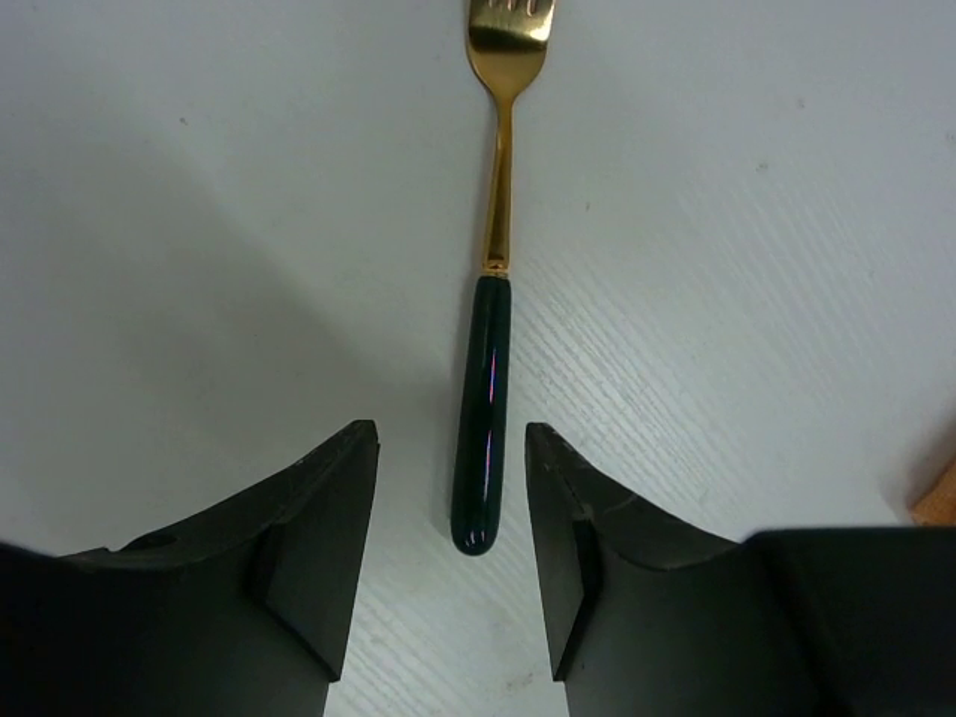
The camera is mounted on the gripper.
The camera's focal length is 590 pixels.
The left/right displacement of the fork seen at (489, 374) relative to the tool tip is 0.8 cm to the right.
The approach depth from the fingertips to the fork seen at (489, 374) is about 2.3 cm.
